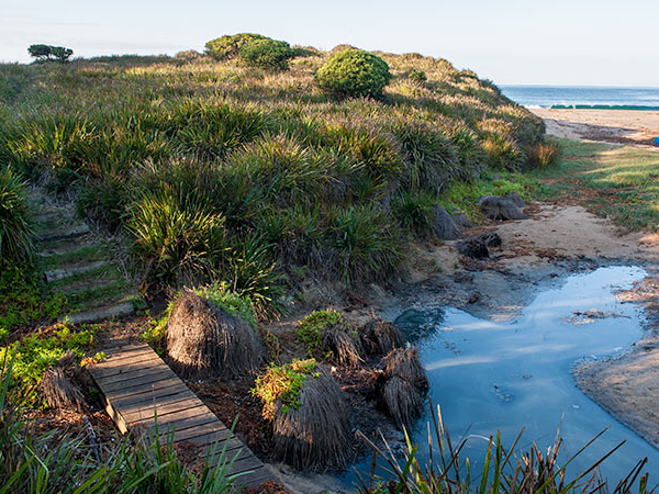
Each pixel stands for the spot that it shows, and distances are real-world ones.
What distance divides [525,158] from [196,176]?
44.9ft

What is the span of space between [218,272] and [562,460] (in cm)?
448

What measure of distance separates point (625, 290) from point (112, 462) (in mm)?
8581

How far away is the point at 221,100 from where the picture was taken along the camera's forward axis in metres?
11.6

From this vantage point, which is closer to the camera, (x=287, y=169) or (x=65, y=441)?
(x=65, y=441)

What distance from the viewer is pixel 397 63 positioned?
33921 millimetres

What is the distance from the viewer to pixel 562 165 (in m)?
20.1

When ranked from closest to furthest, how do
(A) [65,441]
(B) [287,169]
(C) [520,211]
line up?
(A) [65,441]
(B) [287,169]
(C) [520,211]

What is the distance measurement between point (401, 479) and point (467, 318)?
5924 millimetres

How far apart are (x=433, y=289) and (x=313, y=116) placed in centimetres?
552

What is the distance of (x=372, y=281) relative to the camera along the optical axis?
29.3ft

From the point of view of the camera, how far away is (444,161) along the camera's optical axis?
13.3 metres

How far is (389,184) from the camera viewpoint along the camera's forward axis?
11.4 metres

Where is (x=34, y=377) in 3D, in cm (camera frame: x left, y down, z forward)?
(267, 118, 488)

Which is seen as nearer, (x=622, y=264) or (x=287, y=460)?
(x=287, y=460)

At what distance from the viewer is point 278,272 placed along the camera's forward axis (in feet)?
26.1

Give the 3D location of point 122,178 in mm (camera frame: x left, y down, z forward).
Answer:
(3142, -1041, 8205)

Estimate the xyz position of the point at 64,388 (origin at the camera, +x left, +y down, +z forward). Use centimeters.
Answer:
(233, 124, 475)

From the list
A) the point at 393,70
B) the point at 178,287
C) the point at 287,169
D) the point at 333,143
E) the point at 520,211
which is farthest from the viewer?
the point at 393,70

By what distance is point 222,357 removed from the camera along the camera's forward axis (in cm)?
589

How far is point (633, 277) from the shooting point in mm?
9656

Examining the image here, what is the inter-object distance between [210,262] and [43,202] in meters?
3.03
